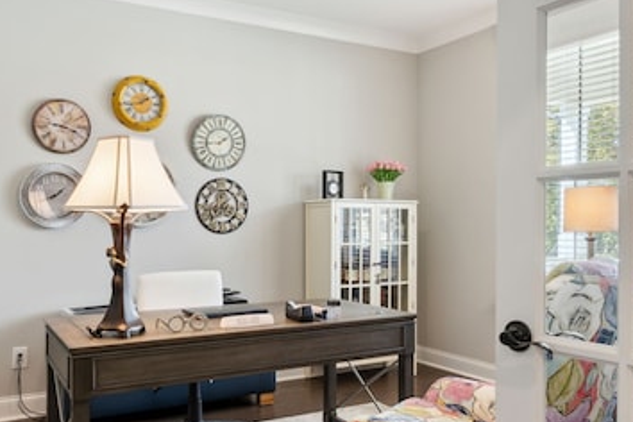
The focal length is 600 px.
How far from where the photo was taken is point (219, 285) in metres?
3.45

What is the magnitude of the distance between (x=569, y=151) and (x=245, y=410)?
317 centimetres

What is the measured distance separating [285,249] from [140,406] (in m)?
1.59

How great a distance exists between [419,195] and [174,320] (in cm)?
324

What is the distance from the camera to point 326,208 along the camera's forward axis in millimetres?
4432

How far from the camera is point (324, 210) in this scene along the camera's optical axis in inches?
175

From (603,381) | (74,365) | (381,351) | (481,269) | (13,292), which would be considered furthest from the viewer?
(481,269)

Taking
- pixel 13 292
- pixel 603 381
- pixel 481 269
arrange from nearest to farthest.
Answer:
pixel 603 381 → pixel 13 292 → pixel 481 269

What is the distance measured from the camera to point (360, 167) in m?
4.99

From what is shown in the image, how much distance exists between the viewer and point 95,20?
13.0 ft

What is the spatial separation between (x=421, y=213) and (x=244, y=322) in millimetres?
3097

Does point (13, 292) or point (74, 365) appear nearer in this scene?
point (74, 365)

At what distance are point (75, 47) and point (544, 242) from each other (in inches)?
141

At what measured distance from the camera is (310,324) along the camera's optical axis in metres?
2.41

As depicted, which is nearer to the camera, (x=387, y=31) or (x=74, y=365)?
(x=74, y=365)

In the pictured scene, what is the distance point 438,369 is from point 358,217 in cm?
146

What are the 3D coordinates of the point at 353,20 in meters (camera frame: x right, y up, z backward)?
(0.29, 1.48, -4.74)

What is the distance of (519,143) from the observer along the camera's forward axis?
1188mm

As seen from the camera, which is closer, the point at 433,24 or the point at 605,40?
the point at 605,40

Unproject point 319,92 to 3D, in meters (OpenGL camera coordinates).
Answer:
(0.03, 0.94, -4.81)

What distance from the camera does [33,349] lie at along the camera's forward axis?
3717mm

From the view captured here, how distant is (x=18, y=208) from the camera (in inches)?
146

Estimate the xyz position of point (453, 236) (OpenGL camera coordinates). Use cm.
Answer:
(112, -22, -482)
